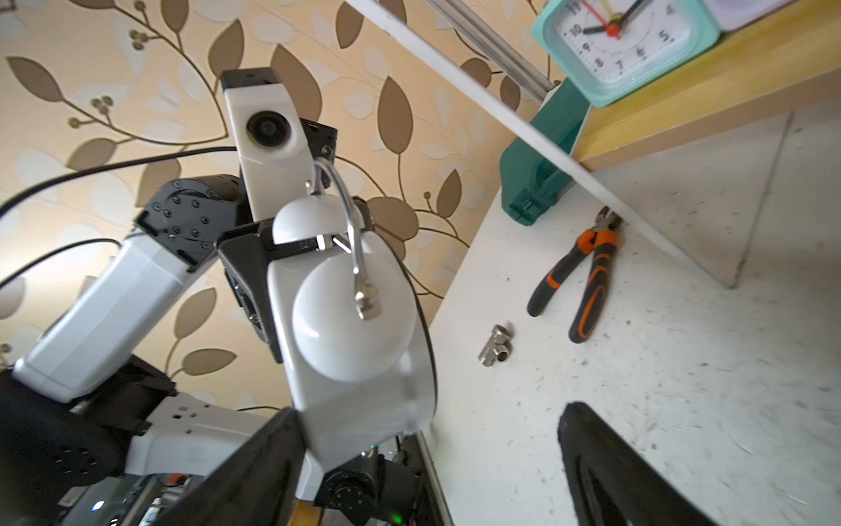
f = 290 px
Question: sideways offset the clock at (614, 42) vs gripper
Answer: 8.8 centimetres right

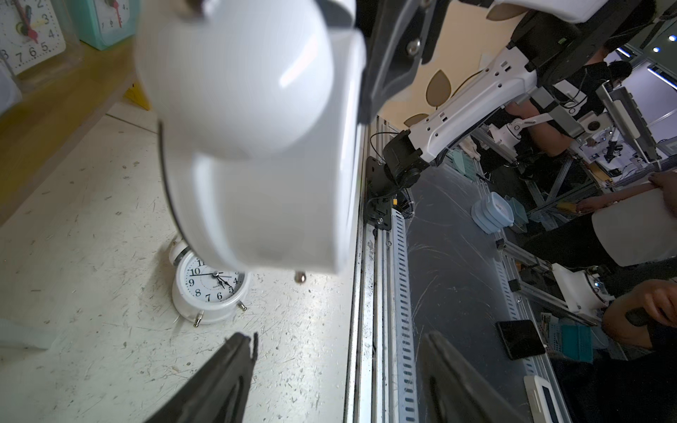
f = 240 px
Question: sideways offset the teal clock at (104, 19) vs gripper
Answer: 20.1 centimetres left

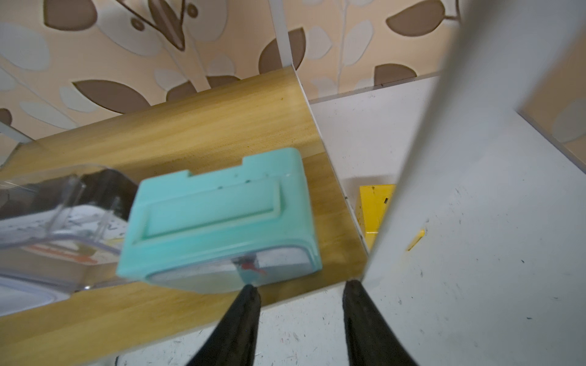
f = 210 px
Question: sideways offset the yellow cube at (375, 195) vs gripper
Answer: 8.8 centimetres right

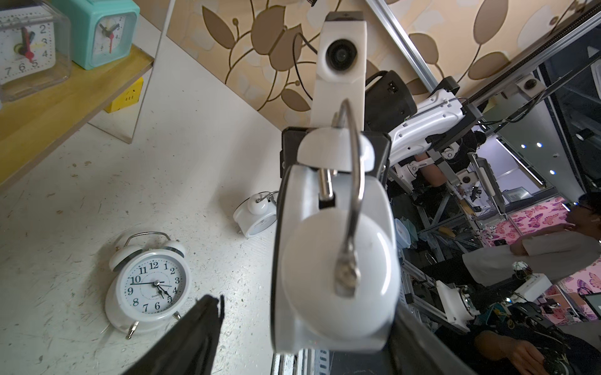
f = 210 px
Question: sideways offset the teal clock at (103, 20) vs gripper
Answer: 17.5 centimetres left

